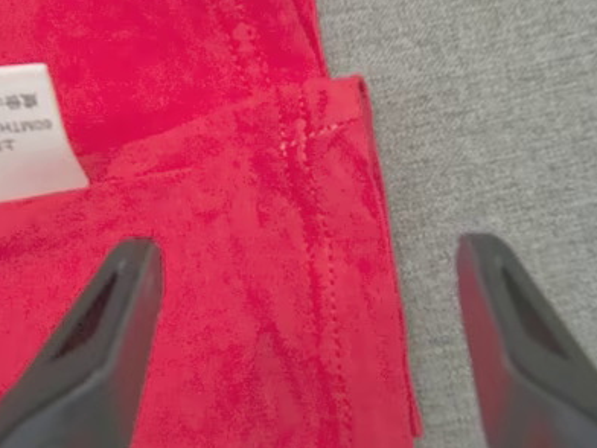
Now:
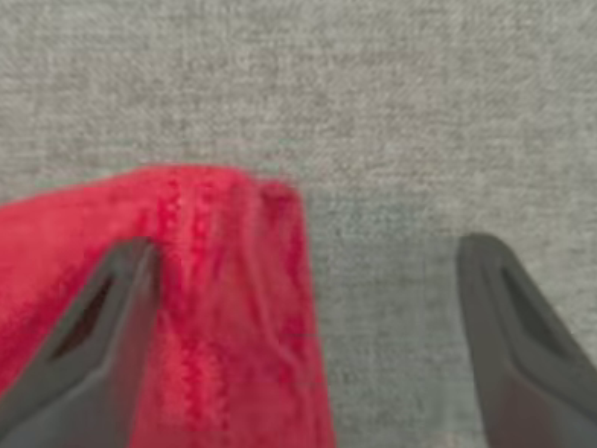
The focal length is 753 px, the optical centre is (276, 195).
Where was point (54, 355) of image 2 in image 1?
on the gripper
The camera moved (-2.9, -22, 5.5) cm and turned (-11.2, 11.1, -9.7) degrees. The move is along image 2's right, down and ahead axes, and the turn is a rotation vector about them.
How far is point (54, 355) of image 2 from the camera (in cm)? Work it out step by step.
In image 1: it moves with the camera, so can't triangulate
Depth ≈ 8.2 cm
